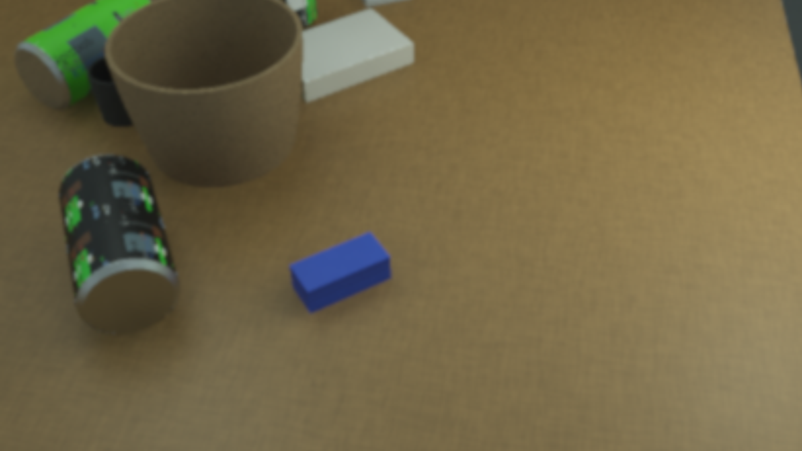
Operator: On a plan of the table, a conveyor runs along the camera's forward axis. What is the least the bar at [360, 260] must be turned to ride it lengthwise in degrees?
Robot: 61°
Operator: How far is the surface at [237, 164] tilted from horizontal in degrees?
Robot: 79°
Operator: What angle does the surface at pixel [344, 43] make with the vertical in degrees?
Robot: 90°
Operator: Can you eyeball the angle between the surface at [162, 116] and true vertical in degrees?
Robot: 7°
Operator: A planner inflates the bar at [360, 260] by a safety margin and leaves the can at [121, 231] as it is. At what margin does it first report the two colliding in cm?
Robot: 7.5 cm
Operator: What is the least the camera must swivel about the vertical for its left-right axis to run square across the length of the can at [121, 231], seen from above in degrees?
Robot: 20°
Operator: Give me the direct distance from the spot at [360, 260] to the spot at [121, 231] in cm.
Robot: 16.0 cm
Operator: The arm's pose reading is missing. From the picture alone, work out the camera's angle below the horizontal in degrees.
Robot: 44°
